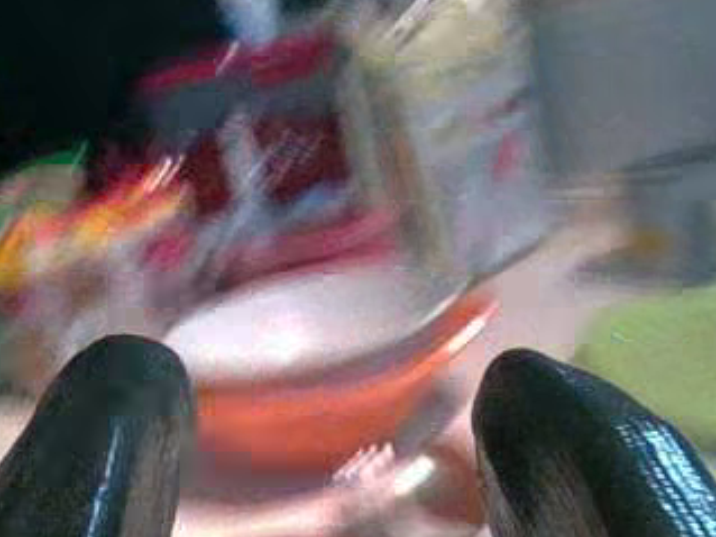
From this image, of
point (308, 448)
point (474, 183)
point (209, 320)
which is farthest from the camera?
point (474, 183)

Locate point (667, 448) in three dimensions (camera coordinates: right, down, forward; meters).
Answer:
(0.024, 0.014, 0.076)

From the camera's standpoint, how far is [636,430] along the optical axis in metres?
0.078

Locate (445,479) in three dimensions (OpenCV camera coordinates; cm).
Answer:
(3.8, 9.4, 41.2)

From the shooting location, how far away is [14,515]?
64 millimetres

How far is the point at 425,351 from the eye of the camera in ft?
1.420

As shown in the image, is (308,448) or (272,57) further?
(272,57)

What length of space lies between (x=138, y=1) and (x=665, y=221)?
0.476m

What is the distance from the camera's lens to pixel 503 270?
741mm

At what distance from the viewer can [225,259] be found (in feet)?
2.138

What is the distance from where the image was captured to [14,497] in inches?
2.60

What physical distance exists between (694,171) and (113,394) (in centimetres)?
55.6

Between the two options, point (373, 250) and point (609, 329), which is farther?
point (373, 250)

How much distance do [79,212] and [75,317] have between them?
0.091 m

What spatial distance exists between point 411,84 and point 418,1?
12.9 centimetres

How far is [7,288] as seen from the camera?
57.3cm

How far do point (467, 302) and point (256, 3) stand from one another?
20.50 inches

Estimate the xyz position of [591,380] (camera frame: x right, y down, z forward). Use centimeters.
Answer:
(2.2, 1.1, 8.9)

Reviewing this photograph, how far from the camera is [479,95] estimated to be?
2.325 feet

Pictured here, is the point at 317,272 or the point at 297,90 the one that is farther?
the point at 297,90

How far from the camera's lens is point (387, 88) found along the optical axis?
0.675m

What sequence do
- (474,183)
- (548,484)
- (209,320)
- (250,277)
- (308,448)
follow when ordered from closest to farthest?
(548,484), (308,448), (209,320), (250,277), (474,183)

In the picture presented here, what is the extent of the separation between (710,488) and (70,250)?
0.563m
